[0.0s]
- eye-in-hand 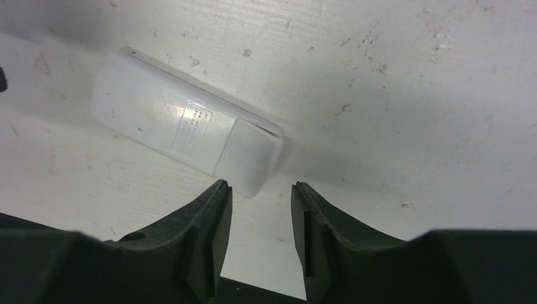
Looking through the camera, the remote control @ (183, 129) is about 18.9 centimeters away.
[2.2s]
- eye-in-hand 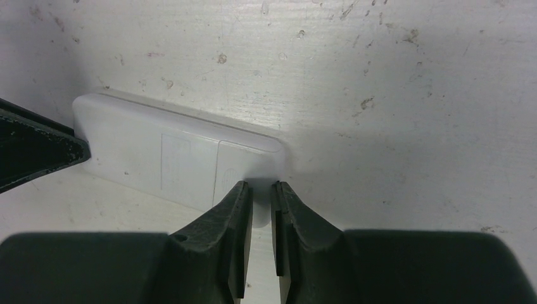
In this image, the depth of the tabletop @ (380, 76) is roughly 12.8 centimeters.
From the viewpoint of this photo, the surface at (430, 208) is 14.4 centimeters away.
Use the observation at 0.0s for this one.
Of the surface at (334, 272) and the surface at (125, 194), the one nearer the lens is the surface at (334, 272).
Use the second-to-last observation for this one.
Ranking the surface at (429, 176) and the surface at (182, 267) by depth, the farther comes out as the surface at (429, 176).
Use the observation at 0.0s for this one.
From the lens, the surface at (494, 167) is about 19.4 centimeters away.
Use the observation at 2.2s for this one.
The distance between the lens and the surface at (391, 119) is 13.3 centimeters.
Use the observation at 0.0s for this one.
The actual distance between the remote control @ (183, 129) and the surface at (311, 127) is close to 8.9 centimeters.
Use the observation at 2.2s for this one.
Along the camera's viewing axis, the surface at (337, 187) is 15.4 centimeters out.
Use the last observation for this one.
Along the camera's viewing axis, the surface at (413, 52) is 12.1 centimeters out.
